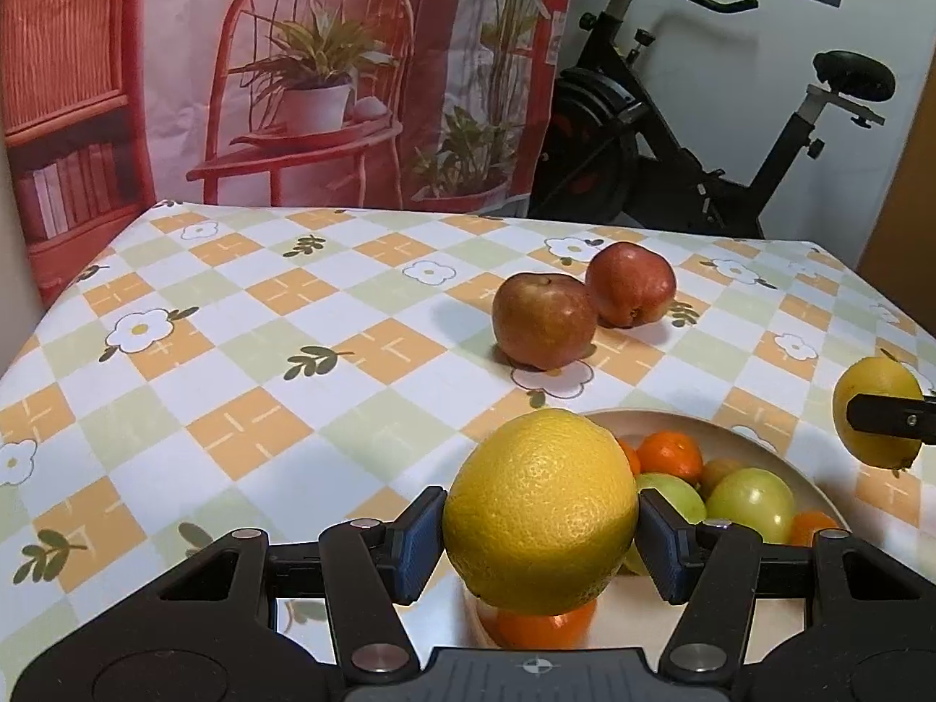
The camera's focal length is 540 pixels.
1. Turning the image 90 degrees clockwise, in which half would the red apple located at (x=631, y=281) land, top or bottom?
bottom
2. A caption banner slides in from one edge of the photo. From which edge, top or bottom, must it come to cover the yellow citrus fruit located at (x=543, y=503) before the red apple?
bottom
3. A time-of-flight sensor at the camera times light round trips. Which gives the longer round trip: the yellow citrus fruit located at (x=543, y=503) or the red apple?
the red apple
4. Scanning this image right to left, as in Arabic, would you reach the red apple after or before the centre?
before
